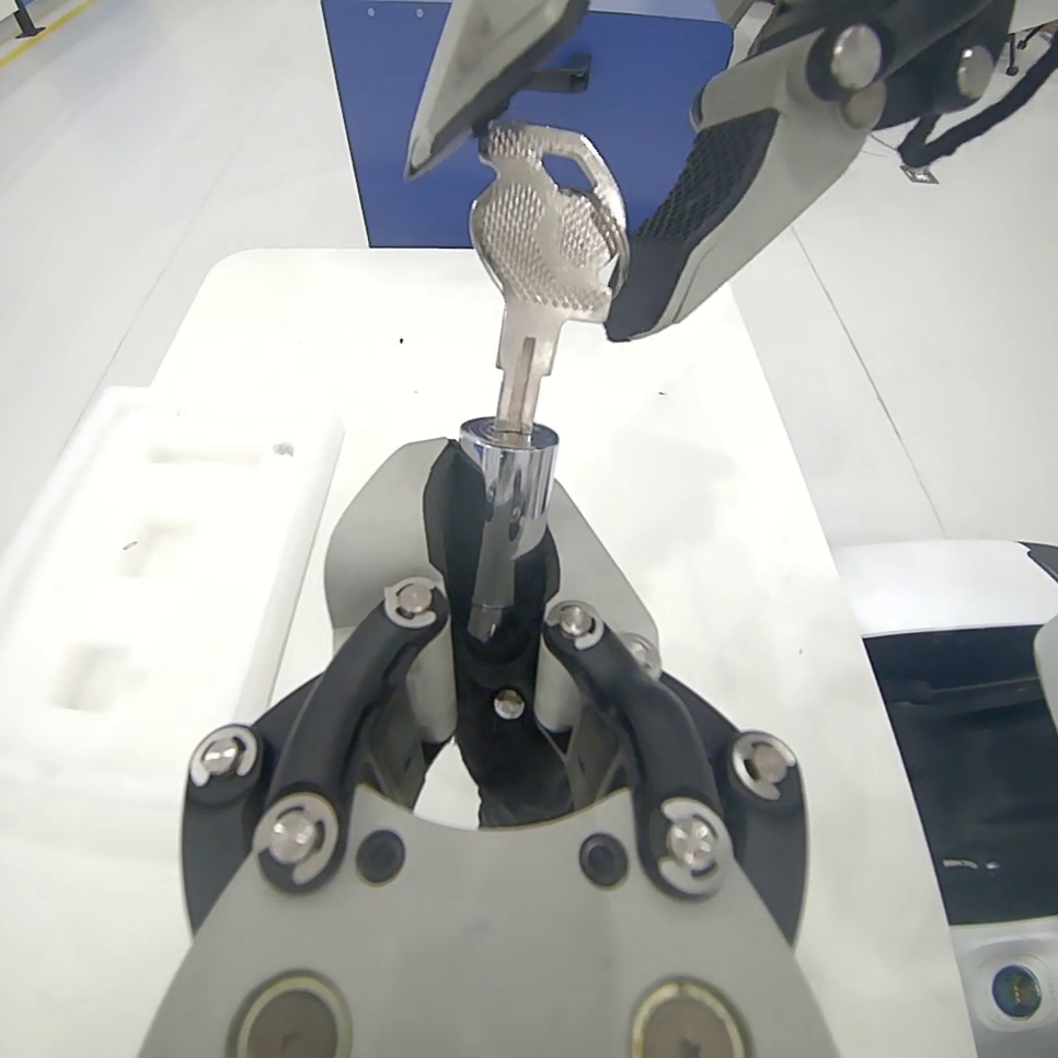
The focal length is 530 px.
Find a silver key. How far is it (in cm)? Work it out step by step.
Pixel: (552, 244)
Edge pixels: (494, 281), (625, 264)
Size in the image = sqrt((625 - 494)^2 + (281 - 264)^2) = 132 px
Physical size: about 2.3 cm
Distance = focal length * physical size / size in the image = 530 * 2.3 / 132 = 9.2 cm
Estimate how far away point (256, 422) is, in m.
0.434
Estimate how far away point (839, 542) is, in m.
1.124
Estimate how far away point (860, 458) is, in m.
1.250
